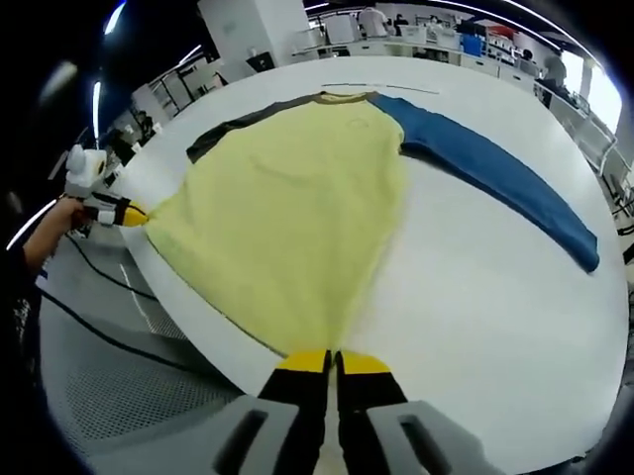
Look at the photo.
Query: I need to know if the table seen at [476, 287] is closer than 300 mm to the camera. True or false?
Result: True.
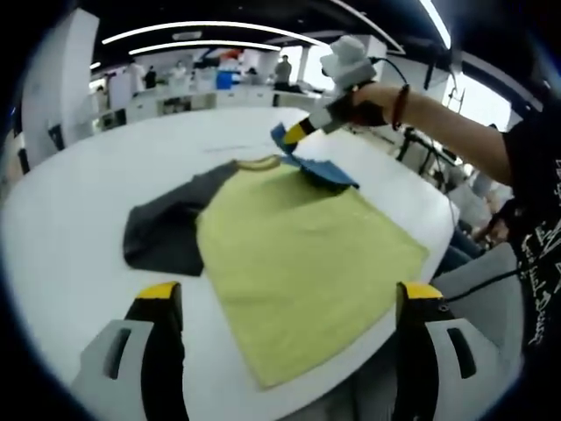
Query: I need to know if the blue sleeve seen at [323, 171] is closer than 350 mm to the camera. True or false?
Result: False.
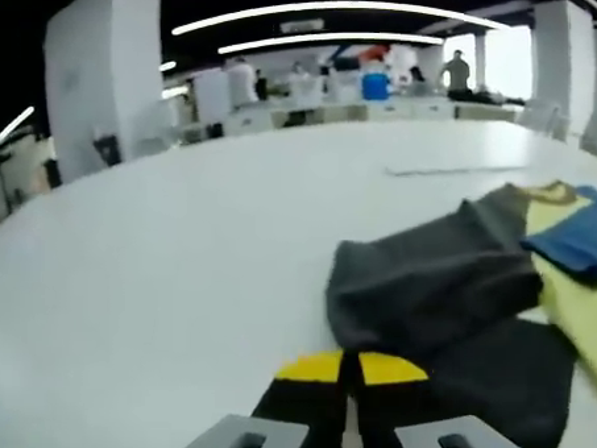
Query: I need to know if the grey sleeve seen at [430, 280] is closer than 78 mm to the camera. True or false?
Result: False.
